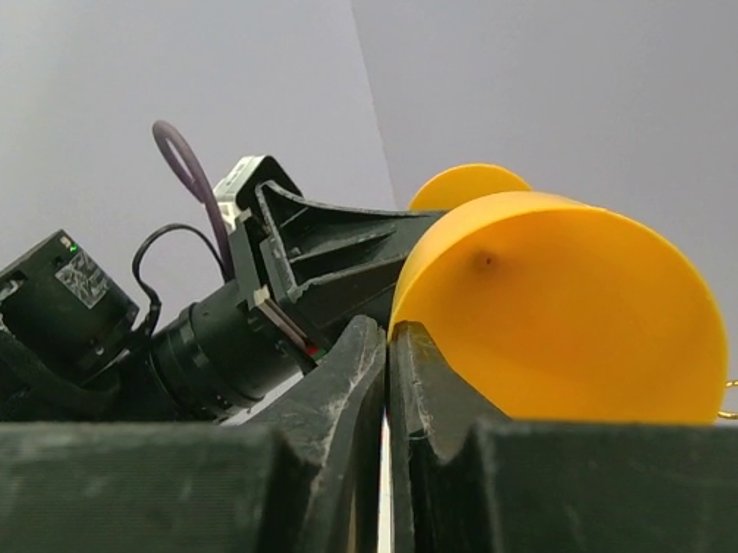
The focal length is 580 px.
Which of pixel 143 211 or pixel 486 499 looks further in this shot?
pixel 143 211

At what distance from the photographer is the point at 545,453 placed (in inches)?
1.32

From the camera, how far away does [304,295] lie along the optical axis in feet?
0.73

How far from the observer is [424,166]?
85.0 centimetres

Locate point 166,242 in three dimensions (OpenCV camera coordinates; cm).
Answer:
(-24.5, -4.1, 70.9)

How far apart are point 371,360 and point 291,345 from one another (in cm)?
13.7

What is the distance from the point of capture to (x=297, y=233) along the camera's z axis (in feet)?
0.88

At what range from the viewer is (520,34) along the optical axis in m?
0.64

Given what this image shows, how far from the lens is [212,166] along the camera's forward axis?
2.367 ft

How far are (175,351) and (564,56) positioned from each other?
0.54 metres

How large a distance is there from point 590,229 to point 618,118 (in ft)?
1.78

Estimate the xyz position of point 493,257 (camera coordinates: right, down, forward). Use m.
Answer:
(0.033, -0.005, 0.149)

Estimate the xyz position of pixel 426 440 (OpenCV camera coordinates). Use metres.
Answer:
(0.007, 0.021, 0.074)

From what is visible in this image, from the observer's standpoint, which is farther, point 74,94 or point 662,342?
point 74,94

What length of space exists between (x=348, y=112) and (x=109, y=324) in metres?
0.64

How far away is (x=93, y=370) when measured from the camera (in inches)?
10.33

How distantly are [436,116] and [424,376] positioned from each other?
732 mm

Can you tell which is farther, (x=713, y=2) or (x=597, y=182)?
(x=597, y=182)

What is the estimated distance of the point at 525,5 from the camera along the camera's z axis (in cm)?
62.2

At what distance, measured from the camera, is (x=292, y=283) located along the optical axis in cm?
22.8

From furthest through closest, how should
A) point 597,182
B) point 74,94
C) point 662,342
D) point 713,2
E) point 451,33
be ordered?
point 451,33 > point 597,182 > point 74,94 > point 713,2 > point 662,342

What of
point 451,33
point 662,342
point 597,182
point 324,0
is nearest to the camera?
point 662,342

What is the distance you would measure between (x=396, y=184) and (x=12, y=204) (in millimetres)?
521
